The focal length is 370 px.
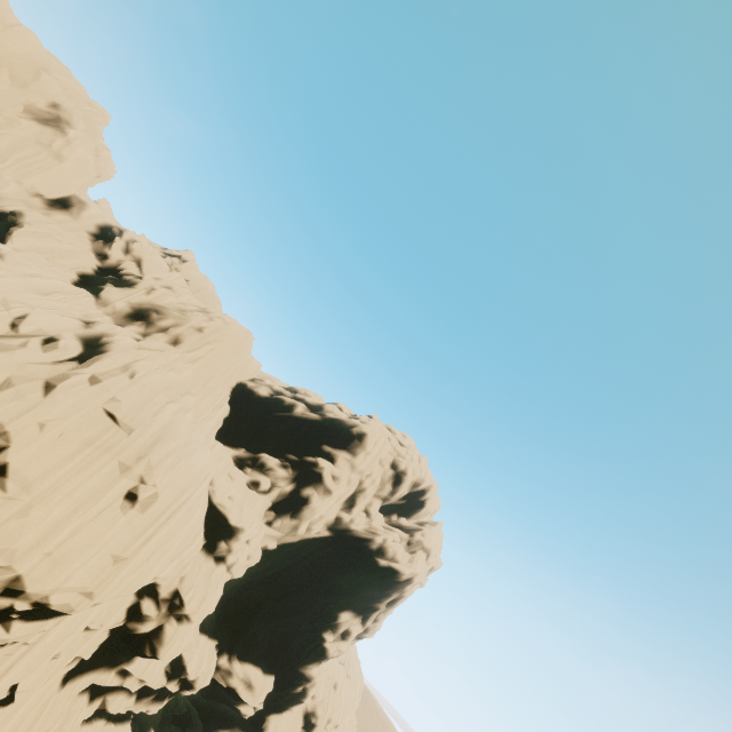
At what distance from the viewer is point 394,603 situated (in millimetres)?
43500

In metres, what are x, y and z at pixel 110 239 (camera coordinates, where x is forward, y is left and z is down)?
(36.59, 25.56, -12.64)

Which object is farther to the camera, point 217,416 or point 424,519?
point 424,519

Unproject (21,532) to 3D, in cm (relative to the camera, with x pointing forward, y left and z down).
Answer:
(1507, 1420, 685)

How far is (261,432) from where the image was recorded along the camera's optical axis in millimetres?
36188

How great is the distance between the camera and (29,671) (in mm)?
16781

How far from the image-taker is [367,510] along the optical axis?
133 ft

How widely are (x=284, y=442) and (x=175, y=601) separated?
15.0 metres

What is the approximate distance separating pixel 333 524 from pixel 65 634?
23.2m

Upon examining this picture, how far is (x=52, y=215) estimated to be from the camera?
33.8 m

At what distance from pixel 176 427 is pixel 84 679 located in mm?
17749

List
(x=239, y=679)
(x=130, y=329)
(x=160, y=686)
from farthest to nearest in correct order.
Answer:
1. (x=239, y=679)
2. (x=160, y=686)
3. (x=130, y=329)

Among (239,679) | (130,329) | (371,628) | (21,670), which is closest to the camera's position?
(21,670)

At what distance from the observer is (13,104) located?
87.0ft

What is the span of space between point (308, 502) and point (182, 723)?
3752 cm

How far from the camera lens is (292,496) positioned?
110 feet

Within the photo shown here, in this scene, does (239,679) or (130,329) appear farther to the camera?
(239,679)

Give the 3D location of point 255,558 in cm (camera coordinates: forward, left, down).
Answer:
(3133, 945, 1650)

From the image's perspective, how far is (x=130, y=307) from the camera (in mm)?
29156

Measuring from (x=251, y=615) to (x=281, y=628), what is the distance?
4206 millimetres

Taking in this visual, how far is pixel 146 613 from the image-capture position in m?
23.2

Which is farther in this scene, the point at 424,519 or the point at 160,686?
the point at 424,519

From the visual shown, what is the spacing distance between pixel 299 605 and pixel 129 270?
38.1m
